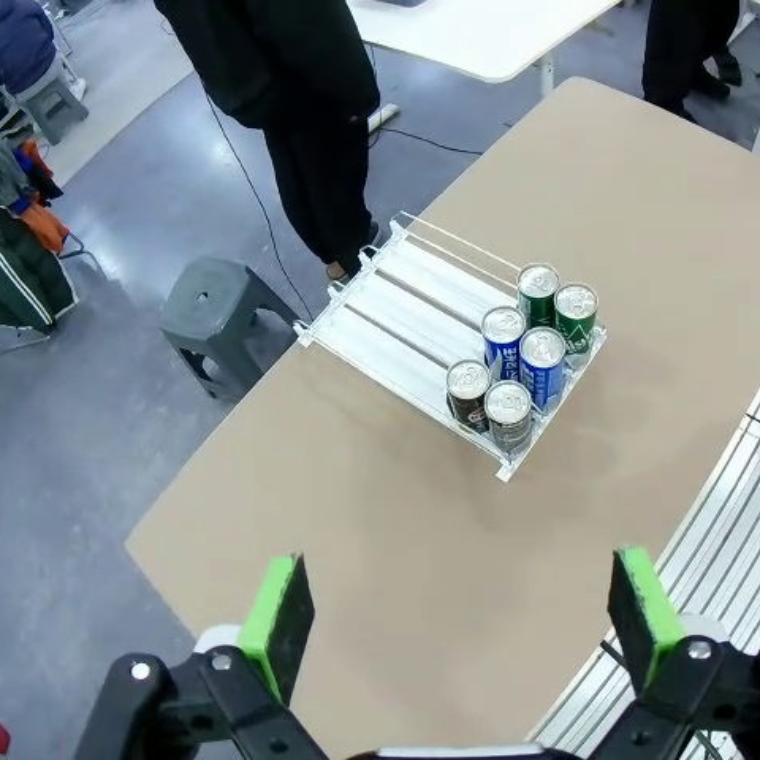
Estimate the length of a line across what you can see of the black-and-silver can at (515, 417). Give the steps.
True span ≈ 4.7 cm
Opposite edges: (488, 417), (531, 417)
Span in pixels = 531 − 488 = 43 px
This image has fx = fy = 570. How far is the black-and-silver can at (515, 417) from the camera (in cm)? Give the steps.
Depth = focal length × true span / span in pixels = 570 × 4.7 / 43 = 62.3 cm
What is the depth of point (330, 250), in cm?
166.4
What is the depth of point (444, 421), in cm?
75.1
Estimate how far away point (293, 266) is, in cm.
207.5
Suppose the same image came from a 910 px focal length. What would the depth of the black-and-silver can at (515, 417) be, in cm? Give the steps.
Depth = focal length × true span / span in pixels = 910 × 4.7 / 43 = 99.5 cm
